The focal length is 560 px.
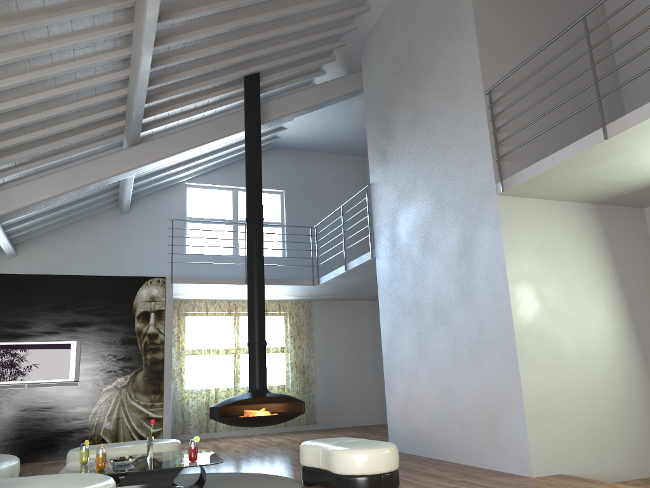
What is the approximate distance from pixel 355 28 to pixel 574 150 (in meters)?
4.58

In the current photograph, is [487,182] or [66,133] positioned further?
[66,133]

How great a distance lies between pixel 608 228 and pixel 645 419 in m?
1.87

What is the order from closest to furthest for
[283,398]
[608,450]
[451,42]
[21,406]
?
[608,450], [451,42], [283,398], [21,406]

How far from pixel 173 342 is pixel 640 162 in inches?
509

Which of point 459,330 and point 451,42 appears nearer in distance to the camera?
point 459,330

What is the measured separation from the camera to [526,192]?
17.4ft

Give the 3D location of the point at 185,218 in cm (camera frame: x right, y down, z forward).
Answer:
(-275, -50, 1104)

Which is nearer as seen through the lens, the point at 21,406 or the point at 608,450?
the point at 608,450

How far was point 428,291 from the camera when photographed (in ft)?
20.9

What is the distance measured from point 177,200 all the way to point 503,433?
25.6 feet

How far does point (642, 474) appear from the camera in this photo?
16.9 feet

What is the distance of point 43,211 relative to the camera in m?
9.07

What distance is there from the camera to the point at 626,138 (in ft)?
13.6

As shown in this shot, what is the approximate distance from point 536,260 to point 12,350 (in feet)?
22.8

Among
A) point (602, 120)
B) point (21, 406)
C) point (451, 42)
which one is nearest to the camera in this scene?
point (602, 120)

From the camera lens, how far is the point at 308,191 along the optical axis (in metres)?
12.0

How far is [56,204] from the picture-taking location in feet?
29.1

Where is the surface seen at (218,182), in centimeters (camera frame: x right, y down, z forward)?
(-215, -124, 1136)

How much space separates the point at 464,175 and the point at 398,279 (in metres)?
1.76

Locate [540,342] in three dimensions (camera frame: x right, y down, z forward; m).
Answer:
(1.95, 0.89, 5.09)

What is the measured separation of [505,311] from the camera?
514 centimetres

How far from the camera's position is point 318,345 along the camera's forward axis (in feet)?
37.0
